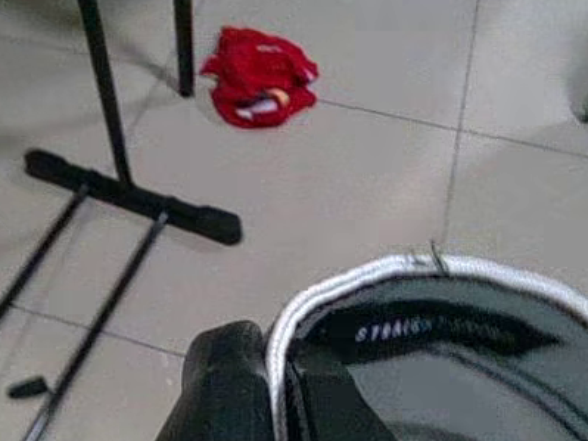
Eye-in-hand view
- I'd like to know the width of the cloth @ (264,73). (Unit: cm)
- 22.2cm.
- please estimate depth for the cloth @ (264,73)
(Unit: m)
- 1.074m.
